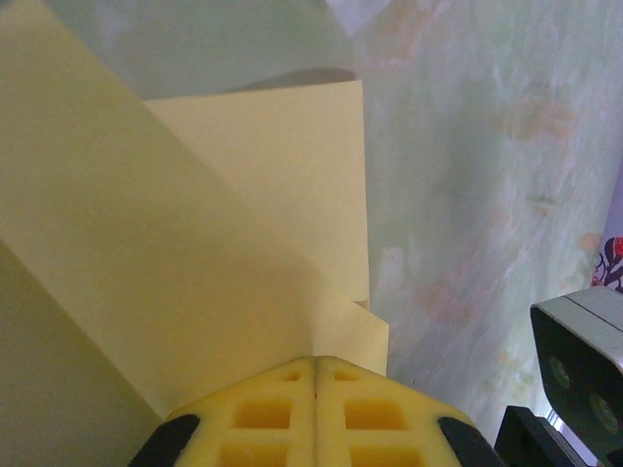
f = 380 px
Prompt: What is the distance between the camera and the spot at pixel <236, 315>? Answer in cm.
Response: 7.3 centimetres.

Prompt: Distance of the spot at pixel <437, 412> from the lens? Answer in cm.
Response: 6.5 centimetres.

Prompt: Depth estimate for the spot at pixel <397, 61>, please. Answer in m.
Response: 0.097 metres.

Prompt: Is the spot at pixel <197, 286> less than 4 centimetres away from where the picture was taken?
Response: No.

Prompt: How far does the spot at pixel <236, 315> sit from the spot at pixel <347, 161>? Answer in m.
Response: 0.043 metres.

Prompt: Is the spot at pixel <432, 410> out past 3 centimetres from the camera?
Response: Yes.

